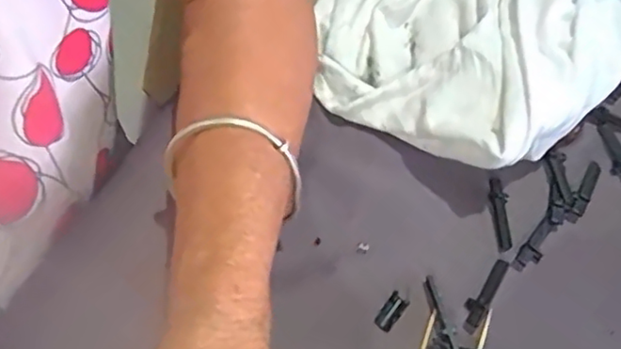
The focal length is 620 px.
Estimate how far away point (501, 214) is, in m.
0.299
